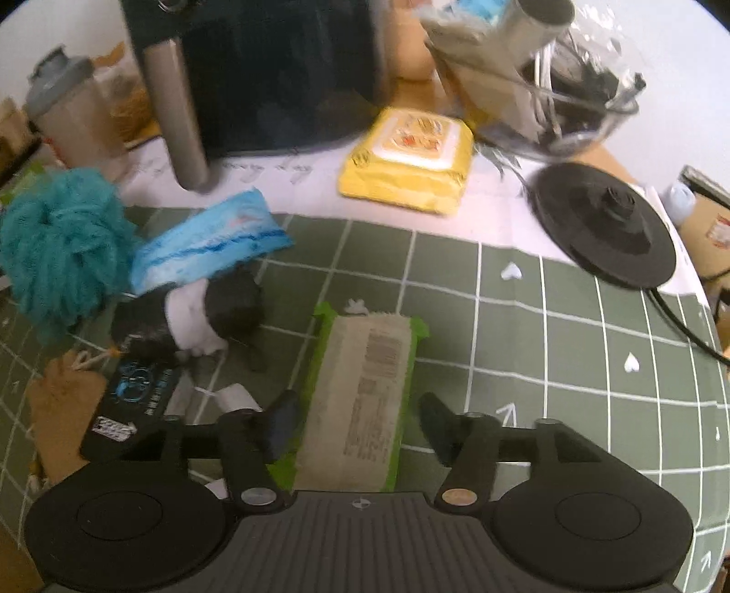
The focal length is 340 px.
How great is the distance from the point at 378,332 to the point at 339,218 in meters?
0.129

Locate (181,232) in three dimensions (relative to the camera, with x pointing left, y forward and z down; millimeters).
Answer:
(139, 236, -66)

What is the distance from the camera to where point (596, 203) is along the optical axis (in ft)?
0.738

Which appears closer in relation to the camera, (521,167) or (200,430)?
(200,430)

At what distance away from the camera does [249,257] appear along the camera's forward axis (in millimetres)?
223

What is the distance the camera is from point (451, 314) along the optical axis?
0.660ft

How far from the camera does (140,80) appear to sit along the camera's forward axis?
1.262 feet

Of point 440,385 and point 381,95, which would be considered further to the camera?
point 381,95

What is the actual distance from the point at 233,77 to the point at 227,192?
10.6cm

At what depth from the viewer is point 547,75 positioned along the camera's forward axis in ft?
0.579

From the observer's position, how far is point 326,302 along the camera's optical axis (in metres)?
0.211

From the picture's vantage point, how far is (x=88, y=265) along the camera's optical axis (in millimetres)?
184

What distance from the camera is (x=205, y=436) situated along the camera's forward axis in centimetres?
8.1

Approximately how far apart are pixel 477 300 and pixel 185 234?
217 millimetres

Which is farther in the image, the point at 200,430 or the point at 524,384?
the point at 524,384

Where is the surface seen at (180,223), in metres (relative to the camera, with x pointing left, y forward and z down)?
(0.157, 0.264, -0.083)

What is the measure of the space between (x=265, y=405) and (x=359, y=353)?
7.2cm

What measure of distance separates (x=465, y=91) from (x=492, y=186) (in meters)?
0.096

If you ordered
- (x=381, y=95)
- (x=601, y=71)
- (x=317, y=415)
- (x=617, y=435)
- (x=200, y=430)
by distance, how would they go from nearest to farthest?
(x=200, y=430) → (x=317, y=415) → (x=617, y=435) → (x=601, y=71) → (x=381, y=95)

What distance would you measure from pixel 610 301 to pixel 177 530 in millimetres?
267

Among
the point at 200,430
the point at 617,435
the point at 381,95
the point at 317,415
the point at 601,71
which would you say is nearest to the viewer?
the point at 200,430

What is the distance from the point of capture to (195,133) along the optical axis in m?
0.213

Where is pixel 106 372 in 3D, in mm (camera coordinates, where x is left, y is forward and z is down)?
(180, 192, 40)
